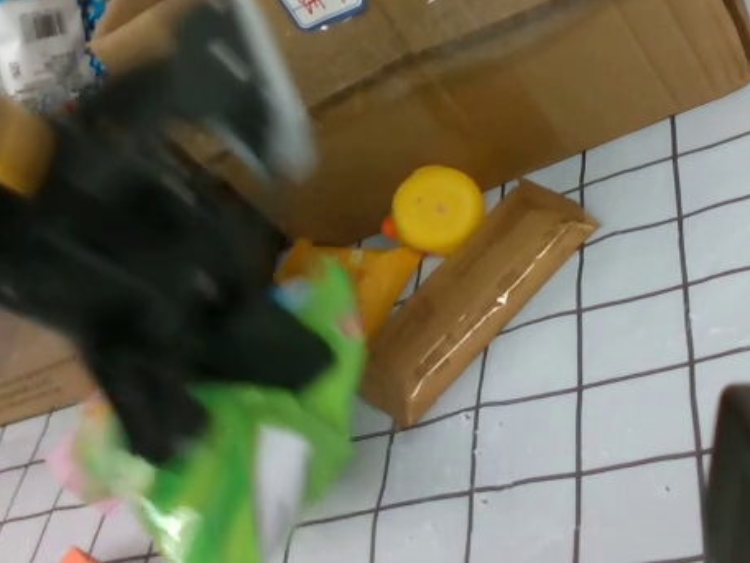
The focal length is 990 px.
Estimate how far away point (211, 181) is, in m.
0.565
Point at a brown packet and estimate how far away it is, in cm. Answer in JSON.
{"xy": [535, 229], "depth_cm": 48.1}
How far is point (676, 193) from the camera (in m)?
0.462
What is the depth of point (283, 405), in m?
0.374
